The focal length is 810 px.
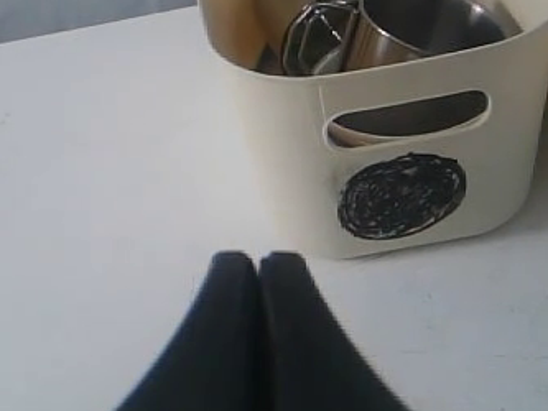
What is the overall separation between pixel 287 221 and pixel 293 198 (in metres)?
0.025

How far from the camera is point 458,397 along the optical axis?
1.329ft

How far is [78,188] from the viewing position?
546 mm

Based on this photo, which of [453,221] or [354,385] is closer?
[354,385]

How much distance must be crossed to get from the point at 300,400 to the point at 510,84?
0.323 meters

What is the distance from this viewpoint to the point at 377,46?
42.3 cm

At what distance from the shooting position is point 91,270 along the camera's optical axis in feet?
1.613

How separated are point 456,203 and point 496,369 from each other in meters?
0.084

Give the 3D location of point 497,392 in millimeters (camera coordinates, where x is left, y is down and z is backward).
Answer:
(-105, 86, -405)

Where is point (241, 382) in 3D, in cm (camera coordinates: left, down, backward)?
(0.3, 1.8, -8.6)

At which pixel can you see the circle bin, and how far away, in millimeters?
[497,91], 377 millimeters

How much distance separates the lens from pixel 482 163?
418 mm

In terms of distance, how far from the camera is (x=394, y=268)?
1.520 ft

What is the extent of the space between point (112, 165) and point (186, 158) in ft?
0.172

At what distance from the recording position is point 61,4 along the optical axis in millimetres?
740

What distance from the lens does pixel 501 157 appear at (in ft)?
1.372

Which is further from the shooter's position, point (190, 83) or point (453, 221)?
point (190, 83)

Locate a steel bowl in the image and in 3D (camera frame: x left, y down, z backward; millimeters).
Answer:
[311,36], at (-25, -108, -511)
